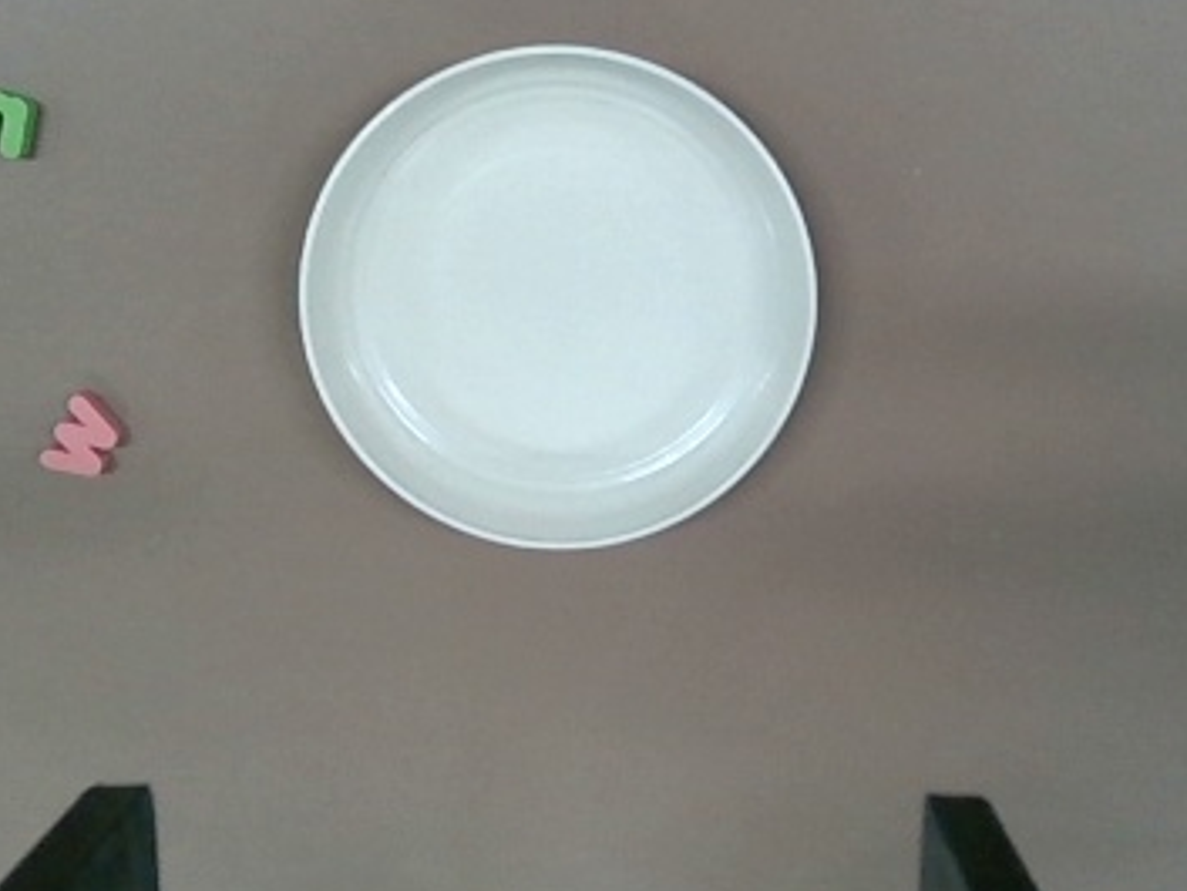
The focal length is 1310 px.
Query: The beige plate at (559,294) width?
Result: 20.0 centimeters.
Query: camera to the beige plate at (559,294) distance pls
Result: 51.9 centimeters.
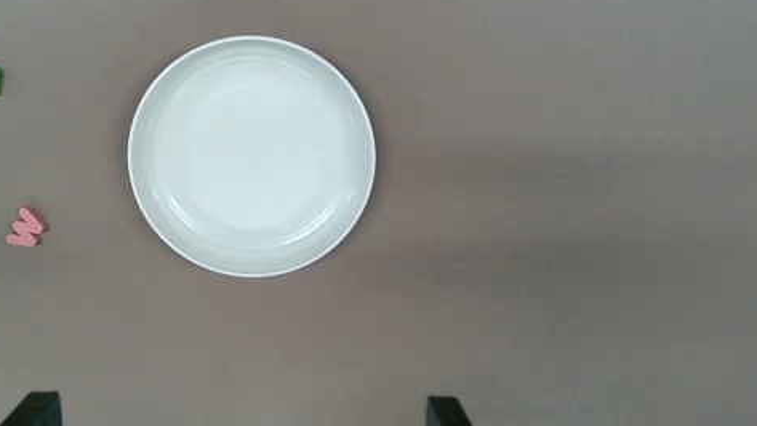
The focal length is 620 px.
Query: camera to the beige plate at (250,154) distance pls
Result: 51.6 centimeters.
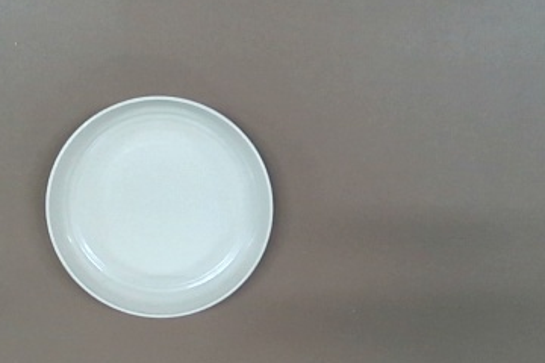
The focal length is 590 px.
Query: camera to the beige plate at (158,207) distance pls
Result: 53.3 centimeters.
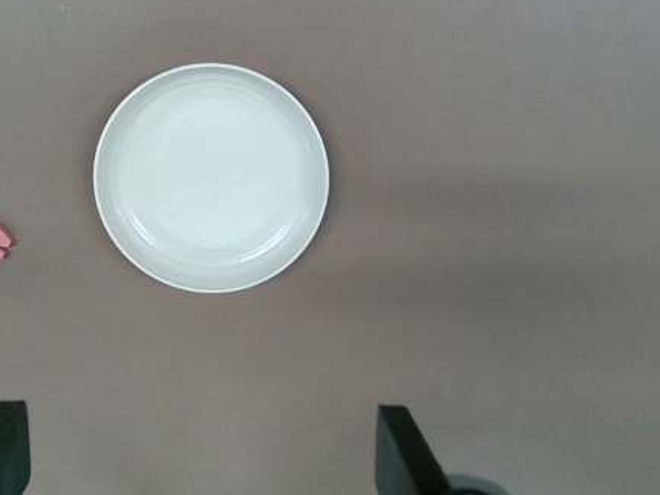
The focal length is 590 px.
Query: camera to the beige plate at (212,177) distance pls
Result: 51.9 centimeters.
